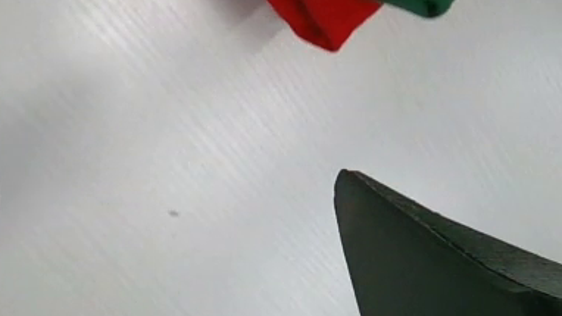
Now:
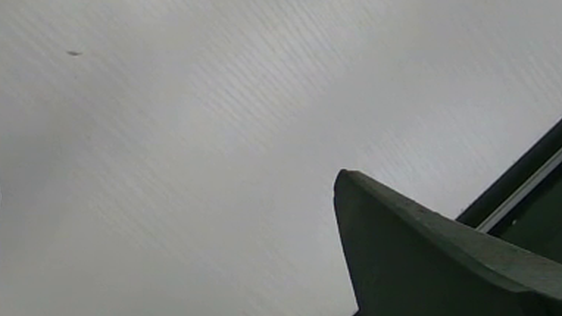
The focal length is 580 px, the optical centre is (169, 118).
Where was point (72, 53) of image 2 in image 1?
[175, 215]
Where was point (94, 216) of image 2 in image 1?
out of view
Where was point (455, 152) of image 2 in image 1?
hidden
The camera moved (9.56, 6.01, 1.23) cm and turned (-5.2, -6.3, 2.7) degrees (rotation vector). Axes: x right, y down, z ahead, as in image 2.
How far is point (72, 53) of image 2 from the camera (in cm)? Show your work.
Same point in image 1: (175, 215)
Lens distortion: small
Without the rotation = (175, 215) rotated by (5.2, 6.3, -2.7) degrees = (242, 160)
Parallax in x = 242 - 72 = 170 px
Pixels from centre = 242 - 169 = 73 px
Depth = (focal length * move right - pixels from centre * move ahead) / parallax = (580 * 9.56 - 73 * 1.23) / 170 = (5544.8 - 89.79) / 170 = 5455.01 / 170 = 32.1 cm
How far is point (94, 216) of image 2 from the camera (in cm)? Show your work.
Same point in image 1: out of view, so can't triangulate
Estimated depth ~ 34.6 cm
